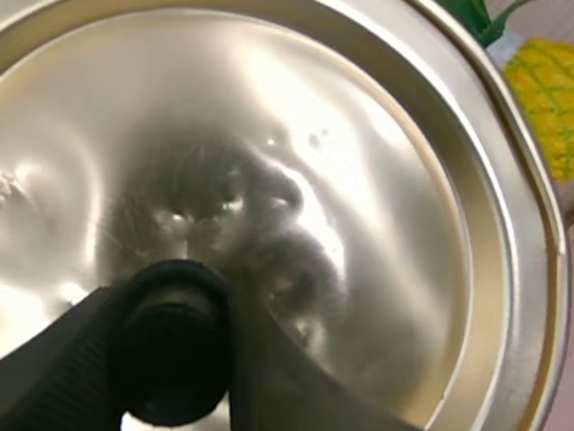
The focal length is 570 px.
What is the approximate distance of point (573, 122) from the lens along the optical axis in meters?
0.25

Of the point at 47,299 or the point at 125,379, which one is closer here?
the point at 125,379

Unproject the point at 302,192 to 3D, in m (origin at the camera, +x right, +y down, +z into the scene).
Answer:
(0.004, -0.006, 0.149)

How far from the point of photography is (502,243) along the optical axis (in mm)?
146

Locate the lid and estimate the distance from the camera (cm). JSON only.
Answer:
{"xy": [186, 185], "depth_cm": 14.7}

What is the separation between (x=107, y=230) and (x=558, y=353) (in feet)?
0.38

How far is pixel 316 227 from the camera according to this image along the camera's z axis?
0.496 ft

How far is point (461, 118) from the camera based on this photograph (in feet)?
0.46

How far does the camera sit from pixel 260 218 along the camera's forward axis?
0.15 meters

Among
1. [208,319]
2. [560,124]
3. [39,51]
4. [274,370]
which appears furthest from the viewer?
[560,124]

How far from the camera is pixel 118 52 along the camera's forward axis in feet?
0.46

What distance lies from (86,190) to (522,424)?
12.4 cm

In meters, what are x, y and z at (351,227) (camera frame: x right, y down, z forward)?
(0.017, 0.003, 0.152)

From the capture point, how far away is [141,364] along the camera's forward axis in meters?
0.11

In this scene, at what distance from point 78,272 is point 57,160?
0.03m

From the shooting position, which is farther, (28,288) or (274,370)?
(28,288)

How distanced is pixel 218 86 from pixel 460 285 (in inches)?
3.19

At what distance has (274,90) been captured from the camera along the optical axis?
144mm
